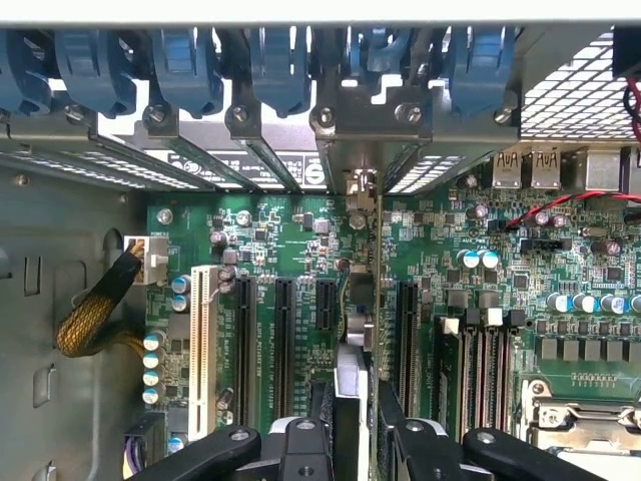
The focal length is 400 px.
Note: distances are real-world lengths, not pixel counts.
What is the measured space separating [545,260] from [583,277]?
21 millimetres

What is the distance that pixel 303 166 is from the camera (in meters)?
0.202

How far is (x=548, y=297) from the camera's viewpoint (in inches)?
7.79

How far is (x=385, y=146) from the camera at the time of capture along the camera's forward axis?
0.099 m

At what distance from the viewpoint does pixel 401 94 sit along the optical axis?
0.091 metres

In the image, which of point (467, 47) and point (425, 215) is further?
point (425, 215)

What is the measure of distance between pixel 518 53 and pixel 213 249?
162 millimetres

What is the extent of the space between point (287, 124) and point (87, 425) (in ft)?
0.543

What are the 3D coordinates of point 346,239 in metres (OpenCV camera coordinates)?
(0.014, -0.003, 0.203)

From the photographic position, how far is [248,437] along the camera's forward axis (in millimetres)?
89

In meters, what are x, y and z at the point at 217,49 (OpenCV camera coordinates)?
(-0.022, -0.043, 0.085)

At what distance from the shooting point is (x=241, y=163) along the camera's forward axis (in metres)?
0.140

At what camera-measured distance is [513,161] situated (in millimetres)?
182

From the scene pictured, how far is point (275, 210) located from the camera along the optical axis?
0.205m

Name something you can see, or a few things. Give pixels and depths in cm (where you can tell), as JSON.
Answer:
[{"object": "motherboard", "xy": [279, 231], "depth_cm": 20.5}, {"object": "gpu", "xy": [375, 291]}]

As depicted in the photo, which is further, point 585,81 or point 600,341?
point 600,341

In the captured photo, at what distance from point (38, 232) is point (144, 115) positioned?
8.3 centimetres

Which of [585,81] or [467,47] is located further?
[585,81]
